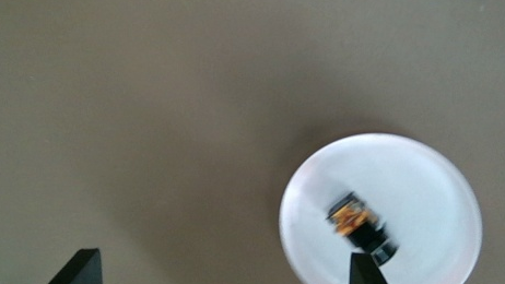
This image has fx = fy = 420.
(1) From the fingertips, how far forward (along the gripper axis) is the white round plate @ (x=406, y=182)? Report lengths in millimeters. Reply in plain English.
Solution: For the fingertips to be even with the white round plate @ (x=406, y=182), the arm must advance 235 millimetres.
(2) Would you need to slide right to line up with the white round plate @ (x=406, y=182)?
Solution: Yes
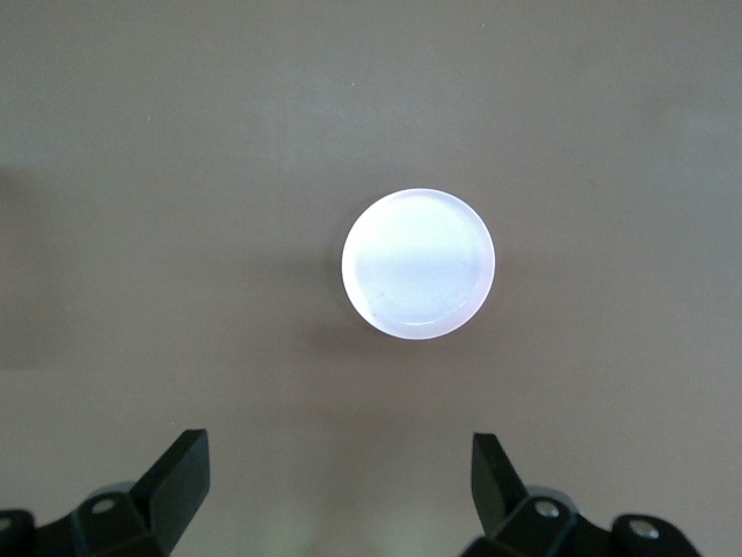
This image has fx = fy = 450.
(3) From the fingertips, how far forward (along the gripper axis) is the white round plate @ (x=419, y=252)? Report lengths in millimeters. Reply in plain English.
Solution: For the fingertips to be even with the white round plate, the arm must advance 397 millimetres.
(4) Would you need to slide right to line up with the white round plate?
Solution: Yes
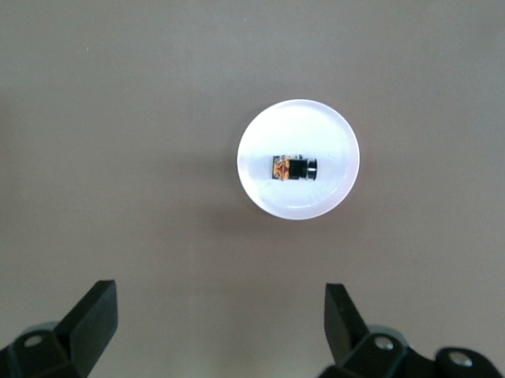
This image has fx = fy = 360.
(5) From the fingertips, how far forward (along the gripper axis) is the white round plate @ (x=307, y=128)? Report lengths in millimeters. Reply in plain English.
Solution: For the fingertips to be even with the white round plate, the arm must advance 389 millimetres.
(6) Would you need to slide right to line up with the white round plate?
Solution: Yes
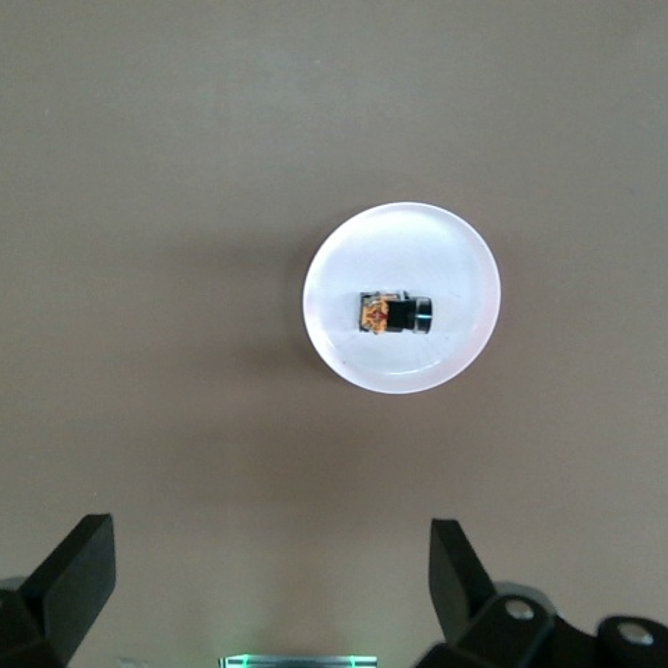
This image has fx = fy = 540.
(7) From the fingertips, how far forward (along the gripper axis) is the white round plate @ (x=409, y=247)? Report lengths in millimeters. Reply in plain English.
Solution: For the fingertips to be even with the white round plate, the arm must advance 354 millimetres.
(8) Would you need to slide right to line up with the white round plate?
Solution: Yes
